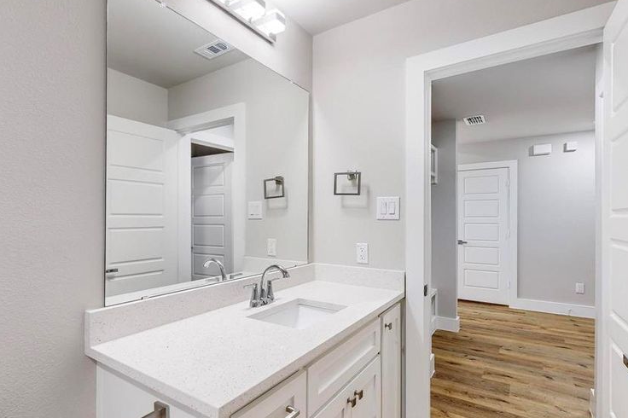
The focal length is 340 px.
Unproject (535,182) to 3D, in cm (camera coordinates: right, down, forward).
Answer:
(309, -37, 470)

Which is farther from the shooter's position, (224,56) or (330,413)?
(224,56)

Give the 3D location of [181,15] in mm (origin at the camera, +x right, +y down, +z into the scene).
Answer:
(-532, -775, 1372)

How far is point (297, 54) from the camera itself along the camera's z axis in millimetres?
2052

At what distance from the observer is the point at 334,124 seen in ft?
6.74

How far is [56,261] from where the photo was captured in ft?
3.24

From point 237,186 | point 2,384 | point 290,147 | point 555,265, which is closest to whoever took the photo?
point 2,384

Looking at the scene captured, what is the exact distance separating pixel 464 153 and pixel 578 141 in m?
1.40

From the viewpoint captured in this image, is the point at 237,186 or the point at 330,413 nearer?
the point at 330,413

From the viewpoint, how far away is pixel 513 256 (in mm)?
4774

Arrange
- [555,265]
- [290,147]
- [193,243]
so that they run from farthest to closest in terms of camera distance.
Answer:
[555,265] → [290,147] → [193,243]

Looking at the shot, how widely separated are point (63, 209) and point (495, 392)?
9.37 feet

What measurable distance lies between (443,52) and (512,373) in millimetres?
2583

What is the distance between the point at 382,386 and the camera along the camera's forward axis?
1.52 meters

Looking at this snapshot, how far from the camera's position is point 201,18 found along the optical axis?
1460 mm

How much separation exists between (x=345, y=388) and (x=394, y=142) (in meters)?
1.24

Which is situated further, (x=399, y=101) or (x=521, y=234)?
(x=521, y=234)

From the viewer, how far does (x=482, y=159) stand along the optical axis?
16.8 ft

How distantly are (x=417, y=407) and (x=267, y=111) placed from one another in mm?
1770

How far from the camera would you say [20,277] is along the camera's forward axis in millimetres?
917

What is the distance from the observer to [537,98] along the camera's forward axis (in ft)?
10.9

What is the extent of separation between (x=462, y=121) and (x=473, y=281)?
8.15ft

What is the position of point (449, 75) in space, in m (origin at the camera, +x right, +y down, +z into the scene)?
(0.71, -0.70, 1.78)
